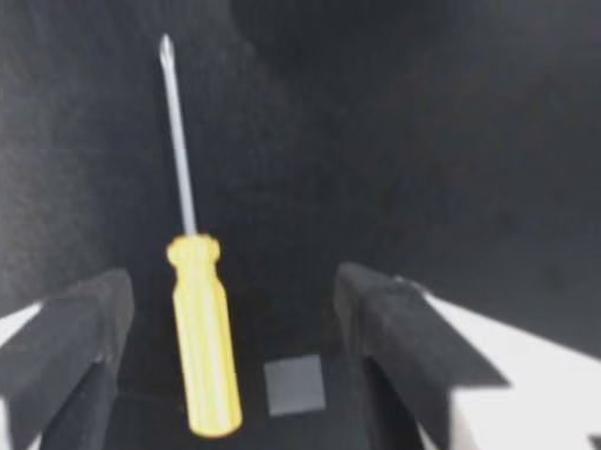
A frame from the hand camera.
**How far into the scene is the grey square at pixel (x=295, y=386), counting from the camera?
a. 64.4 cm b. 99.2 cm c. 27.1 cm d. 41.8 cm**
c.

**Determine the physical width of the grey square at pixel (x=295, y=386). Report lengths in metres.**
0.021 m

